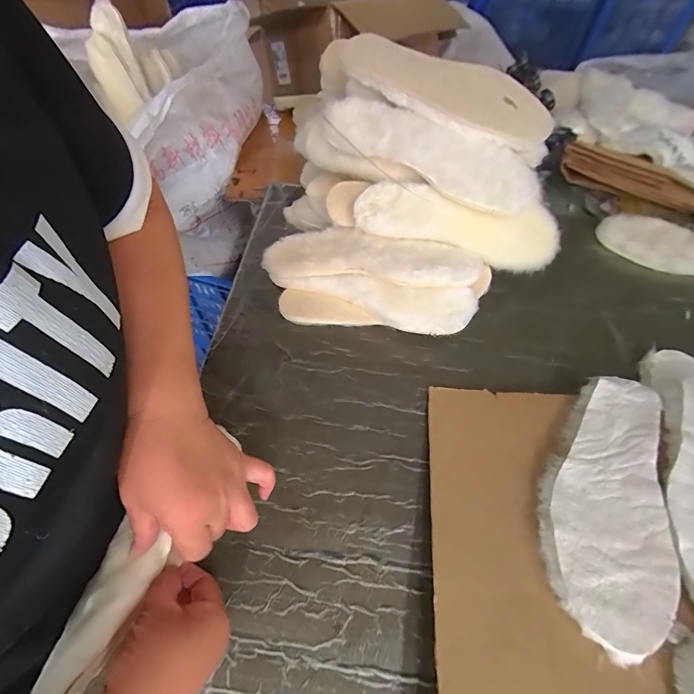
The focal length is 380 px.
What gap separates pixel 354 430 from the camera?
43.0cm

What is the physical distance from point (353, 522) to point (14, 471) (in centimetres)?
28.5

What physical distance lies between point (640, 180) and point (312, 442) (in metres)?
0.722

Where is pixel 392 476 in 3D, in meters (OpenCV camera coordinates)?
(0.049, 0.140, 0.407)

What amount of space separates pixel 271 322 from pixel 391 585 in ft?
1.080

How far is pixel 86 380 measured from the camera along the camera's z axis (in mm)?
204

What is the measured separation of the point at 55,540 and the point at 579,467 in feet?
1.369

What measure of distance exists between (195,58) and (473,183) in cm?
76.4

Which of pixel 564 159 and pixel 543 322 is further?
pixel 564 159

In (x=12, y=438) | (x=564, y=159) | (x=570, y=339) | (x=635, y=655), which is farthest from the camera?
(x=564, y=159)

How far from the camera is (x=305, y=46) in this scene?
3.414 ft

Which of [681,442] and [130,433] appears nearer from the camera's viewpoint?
[130,433]

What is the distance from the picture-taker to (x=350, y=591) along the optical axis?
348 millimetres

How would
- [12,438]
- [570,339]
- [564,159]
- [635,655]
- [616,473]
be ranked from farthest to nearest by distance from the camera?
[564,159] > [570,339] > [616,473] > [635,655] > [12,438]

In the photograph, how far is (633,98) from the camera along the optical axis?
71.2cm

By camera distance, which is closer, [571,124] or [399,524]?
[399,524]

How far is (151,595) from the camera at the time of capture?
0.905ft

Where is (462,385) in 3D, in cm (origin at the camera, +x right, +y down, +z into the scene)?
(14.1, 4.7, 46.3)

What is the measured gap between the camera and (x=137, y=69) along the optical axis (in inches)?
25.79

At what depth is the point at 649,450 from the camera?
1.196 ft

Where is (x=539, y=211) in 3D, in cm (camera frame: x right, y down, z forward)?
(23.9, -16.8, 46.9)

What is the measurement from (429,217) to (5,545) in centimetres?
47.5

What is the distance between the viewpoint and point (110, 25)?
2.038 feet
